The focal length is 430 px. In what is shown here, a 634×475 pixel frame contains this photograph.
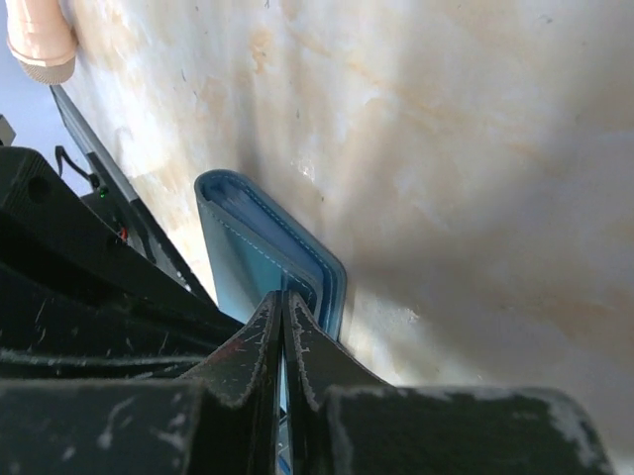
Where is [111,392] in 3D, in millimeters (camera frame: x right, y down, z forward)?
(-16, 12, 32)

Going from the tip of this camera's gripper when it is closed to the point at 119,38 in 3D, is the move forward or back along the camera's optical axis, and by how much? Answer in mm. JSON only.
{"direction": "forward", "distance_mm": 95}

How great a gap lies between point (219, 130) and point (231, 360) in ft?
0.39

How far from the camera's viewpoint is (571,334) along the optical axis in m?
0.08

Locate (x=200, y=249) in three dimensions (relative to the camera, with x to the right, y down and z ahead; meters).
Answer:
(-0.079, 0.008, 0.287)

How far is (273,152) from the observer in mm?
146

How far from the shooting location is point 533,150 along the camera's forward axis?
0.236ft

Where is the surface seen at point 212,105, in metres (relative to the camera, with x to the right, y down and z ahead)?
(-0.042, -0.053, 0.171)

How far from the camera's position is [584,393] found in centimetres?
8.3

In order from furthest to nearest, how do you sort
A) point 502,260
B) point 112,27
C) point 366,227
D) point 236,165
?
1. point 112,27
2. point 236,165
3. point 366,227
4. point 502,260

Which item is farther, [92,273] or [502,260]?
[92,273]

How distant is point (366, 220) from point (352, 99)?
0.106 ft

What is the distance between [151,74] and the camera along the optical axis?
8.70 inches

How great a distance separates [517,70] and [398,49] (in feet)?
0.08

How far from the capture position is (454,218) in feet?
0.30

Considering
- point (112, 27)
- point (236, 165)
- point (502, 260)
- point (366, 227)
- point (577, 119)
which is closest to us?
point (577, 119)

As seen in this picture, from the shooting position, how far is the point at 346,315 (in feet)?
0.49

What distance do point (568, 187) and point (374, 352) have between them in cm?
9.0

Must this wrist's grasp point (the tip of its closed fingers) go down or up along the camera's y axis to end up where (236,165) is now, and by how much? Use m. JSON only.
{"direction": "up", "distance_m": 0.051}

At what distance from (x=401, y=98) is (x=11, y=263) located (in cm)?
11.4

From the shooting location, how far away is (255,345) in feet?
0.31

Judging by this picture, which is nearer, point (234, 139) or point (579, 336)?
point (579, 336)

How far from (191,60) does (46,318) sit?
0.11m

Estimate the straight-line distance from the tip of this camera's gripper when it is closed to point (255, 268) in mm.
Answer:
19

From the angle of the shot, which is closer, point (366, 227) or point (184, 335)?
point (366, 227)

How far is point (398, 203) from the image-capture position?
0.10m

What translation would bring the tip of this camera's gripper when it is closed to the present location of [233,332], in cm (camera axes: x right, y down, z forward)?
(-2.1, 1.5, 1.6)
